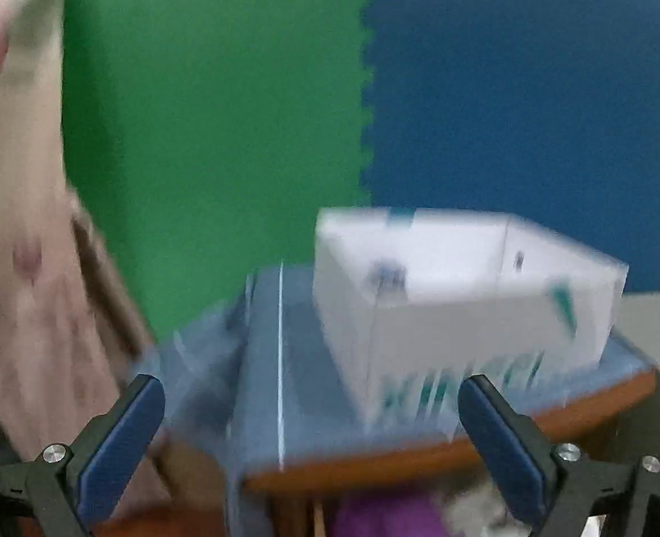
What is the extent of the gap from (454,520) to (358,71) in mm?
668

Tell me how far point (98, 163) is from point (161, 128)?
155 mm

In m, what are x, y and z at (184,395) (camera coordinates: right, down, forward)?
(-0.226, 0.198, 0.489)

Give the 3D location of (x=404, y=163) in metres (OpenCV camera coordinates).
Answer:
(0.132, -0.185, 0.588)

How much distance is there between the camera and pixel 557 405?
9.72 inches

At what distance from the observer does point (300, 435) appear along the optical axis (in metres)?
0.230

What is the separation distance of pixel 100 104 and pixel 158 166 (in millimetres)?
188

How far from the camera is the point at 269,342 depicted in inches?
13.85

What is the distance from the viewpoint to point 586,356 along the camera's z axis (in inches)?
11.05

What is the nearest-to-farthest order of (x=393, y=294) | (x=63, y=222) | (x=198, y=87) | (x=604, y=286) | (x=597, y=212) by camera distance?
(x=393, y=294) < (x=604, y=286) < (x=63, y=222) < (x=198, y=87) < (x=597, y=212)

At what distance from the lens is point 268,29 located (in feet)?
1.597

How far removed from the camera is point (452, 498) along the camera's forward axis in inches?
13.16

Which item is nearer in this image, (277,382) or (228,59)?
(277,382)

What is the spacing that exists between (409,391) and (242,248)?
464 mm

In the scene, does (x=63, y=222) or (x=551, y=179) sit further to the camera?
(x=551, y=179)

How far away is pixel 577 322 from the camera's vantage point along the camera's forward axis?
25.5 centimetres

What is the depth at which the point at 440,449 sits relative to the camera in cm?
22.5
